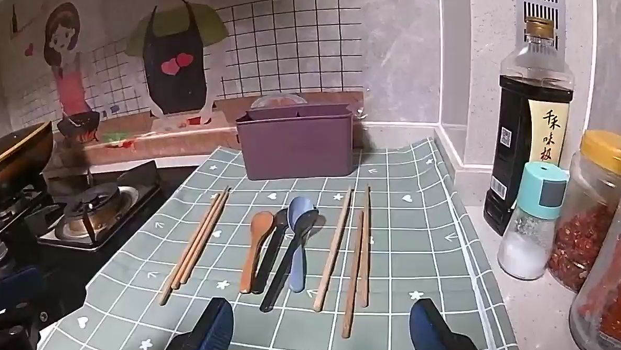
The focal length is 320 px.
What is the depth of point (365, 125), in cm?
60.0
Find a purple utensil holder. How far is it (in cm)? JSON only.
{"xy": [306, 140], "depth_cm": 50.1}
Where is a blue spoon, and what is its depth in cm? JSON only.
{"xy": [300, 204], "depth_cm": 43.1}
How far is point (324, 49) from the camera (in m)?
0.541
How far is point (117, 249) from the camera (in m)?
0.391
